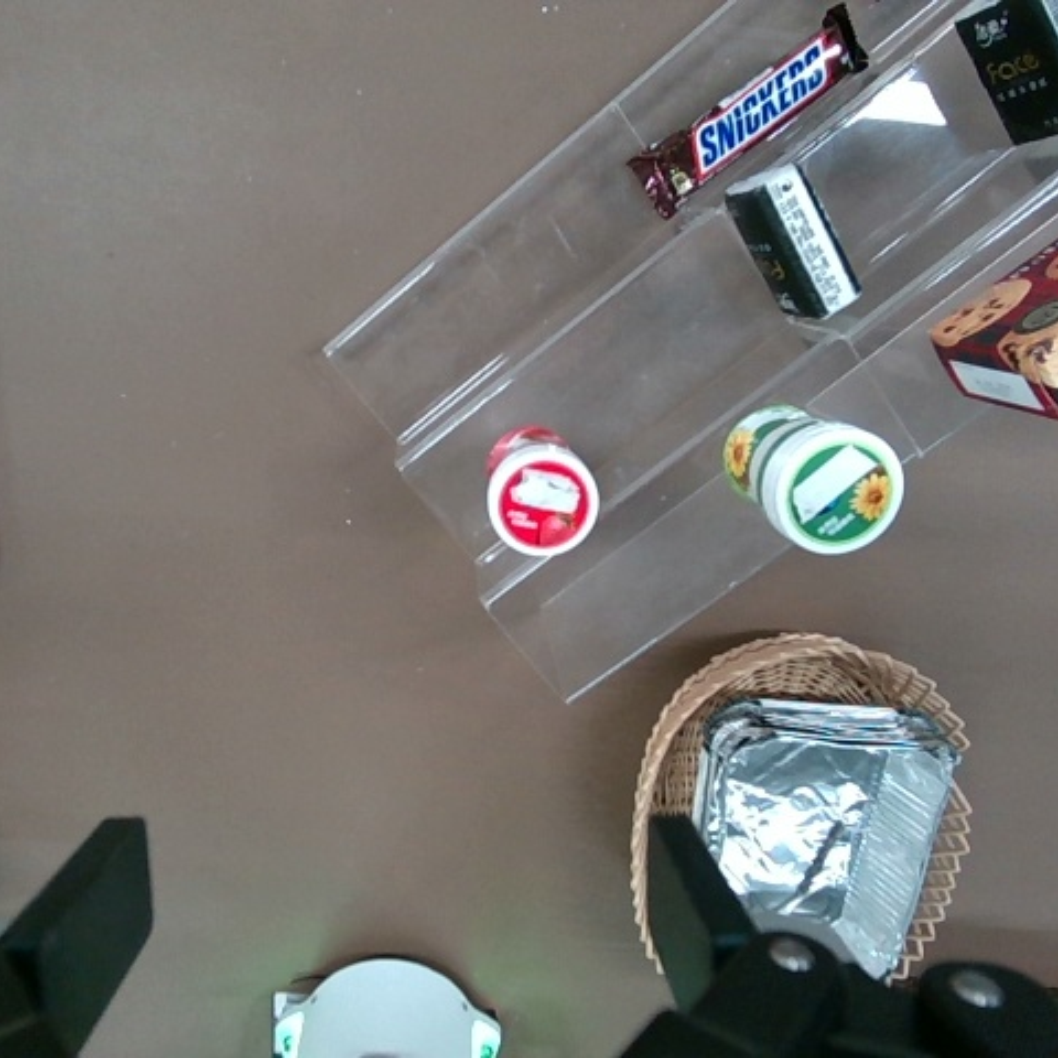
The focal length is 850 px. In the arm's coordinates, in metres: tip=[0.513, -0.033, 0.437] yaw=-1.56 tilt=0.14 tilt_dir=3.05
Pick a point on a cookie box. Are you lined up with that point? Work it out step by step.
Cookie box: at (1050, 342)
Spot straight below the gripper: (448, 459)
Gap right in the image ≈ 0.248 m
Gap up in the image ≈ 0.070 m
Image right, in the arm's axes = (cos(yaw), sin(yaw)) = (cos(-1.56), sin(-1.56)) = (0.011, -1.000)
Image up, in the arm's axes = (-sin(yaw), cos(yaw)) = (1.000, 0.011)
Move = gap right × image right + gap up × image up = 0.248 × (0.011, -1.000) + 0.070 × (1.000, 0.011) = (0.073, -0.247) m
Target = tip + move = (0.513, -0.033) + (0.073, -0.247) = (0.586, -0.280) m
Length of the move = √(0.073² + (-0.247)²) = 0.258 m
Lined up (within 0.02 m)? 0.258 ≥ 0.02, so no
